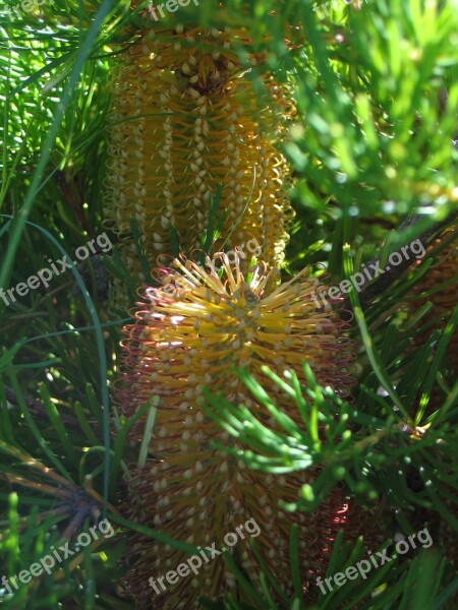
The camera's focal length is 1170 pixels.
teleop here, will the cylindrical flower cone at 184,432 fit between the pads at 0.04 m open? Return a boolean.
false

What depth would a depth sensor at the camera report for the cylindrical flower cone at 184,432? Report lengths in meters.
0.392 m

